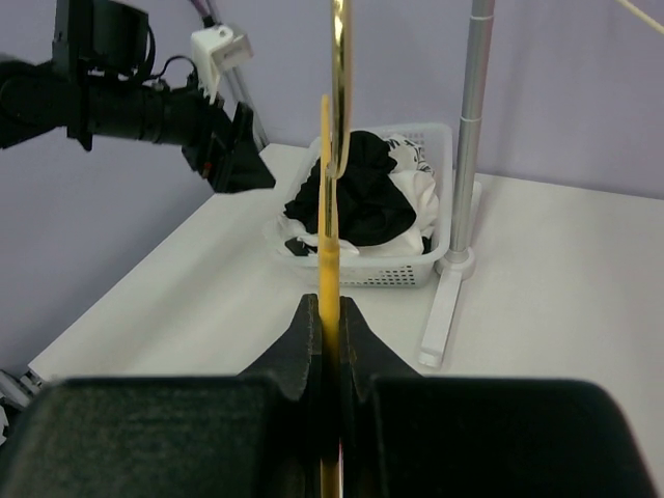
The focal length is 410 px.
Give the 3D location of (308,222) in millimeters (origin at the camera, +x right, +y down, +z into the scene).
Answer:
(-41, -46, 605)

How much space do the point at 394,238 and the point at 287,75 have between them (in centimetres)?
50.2

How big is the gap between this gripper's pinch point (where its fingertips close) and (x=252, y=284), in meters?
0.578

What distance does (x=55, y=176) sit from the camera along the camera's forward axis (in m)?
0.698

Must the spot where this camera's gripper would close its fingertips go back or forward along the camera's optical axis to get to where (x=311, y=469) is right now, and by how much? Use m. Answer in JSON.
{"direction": "back", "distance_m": 0.084}

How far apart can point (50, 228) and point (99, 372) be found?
0.903ft

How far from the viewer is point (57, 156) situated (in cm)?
69.1

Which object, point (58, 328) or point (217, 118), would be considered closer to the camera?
point (217, 118)

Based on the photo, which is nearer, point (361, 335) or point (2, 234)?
point (361, 335)

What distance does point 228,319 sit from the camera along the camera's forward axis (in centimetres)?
66.4

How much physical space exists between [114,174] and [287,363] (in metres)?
0.833

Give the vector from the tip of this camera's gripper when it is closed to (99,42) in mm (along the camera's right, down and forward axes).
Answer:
(-204, -203, 200)

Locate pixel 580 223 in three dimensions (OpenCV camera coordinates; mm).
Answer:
(388, -48, 640)

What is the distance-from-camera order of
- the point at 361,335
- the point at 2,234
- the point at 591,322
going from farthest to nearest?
the point at 2,234 → the point at 591,322 → the point at 361,335

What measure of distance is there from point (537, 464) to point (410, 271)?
55.4 centimetres

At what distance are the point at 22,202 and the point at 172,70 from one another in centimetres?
38.0

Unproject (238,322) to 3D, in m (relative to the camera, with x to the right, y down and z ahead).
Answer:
(-0.158, 0.111, 0.656)

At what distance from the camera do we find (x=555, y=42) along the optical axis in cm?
56.5

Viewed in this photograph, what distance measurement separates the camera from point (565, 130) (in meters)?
0.644

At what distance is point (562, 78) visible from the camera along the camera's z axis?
1.948 feet

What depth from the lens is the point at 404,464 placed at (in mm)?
30

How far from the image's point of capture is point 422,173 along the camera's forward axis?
605 millimetres

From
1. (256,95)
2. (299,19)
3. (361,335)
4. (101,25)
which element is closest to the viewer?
(361,335)

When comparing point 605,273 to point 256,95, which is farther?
point 256,95

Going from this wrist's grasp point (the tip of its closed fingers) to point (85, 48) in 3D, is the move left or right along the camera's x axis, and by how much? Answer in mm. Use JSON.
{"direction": "left", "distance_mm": 214}

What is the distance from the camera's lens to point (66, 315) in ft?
2.545

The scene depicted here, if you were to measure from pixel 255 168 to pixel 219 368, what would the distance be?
1.014 feet
